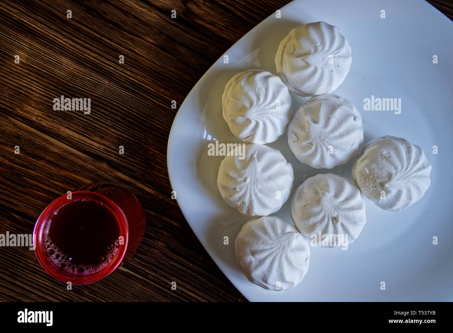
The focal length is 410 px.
1. Which one is less deep in the scene, the spot at pixel column 382, row 254 or the red glass cup?
The red glass cup.
2. Which sits closer to the camera, the spot at pixel column 339, row 5 or the glass cup rim, in this frame?
The glass cup rim.
3. What distance is the zephyr marshmallow at column 392, row 172 from the camera at?
29.4 centimetres.
4. What distance is the spot at pixel column 214, row 227 from the camera at?
32.2 centimetres.
5. How far does the spot at pixel column 273, row 266 lie from the point of view of this shot?
29.9 centimetres.
